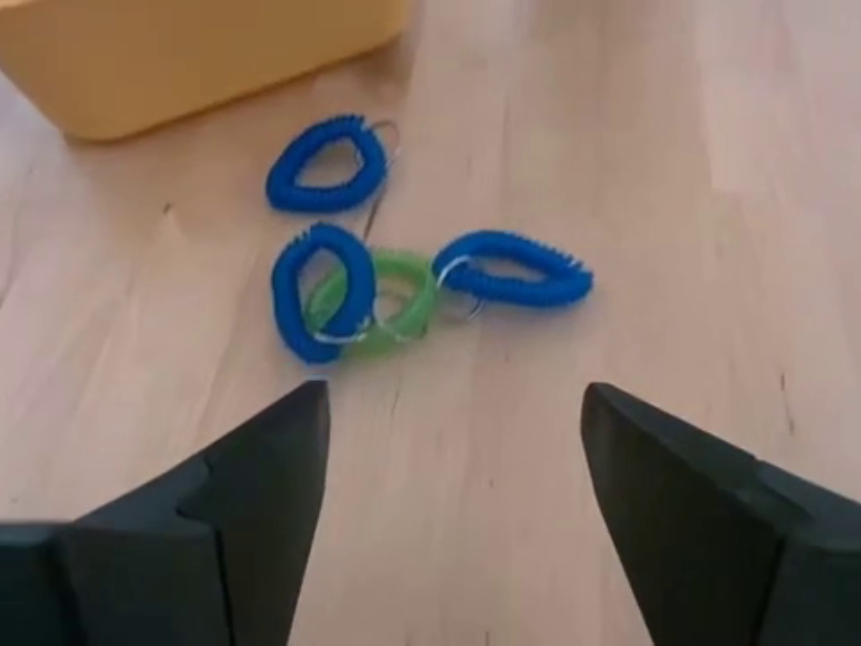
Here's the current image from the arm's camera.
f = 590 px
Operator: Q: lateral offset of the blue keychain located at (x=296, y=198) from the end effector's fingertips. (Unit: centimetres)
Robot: 5.4 centimetres to the left
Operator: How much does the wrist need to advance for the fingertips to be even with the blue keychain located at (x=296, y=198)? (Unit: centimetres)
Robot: 15.2 centimetres
